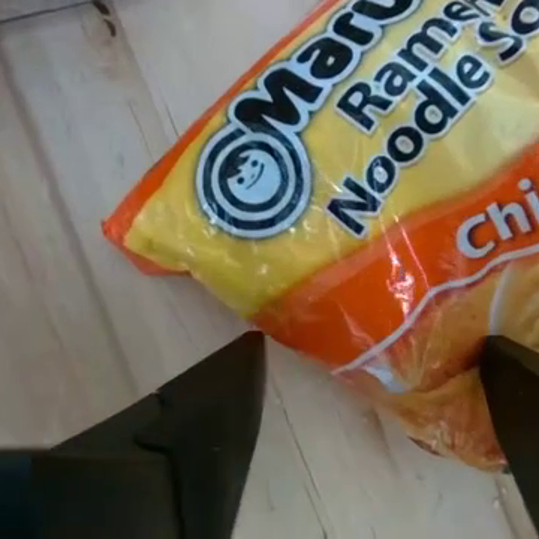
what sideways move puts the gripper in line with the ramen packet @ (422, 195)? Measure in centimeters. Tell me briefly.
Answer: Roughly 0.6 cm right.
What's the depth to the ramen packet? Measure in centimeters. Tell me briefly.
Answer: Close to 8.9 cm.
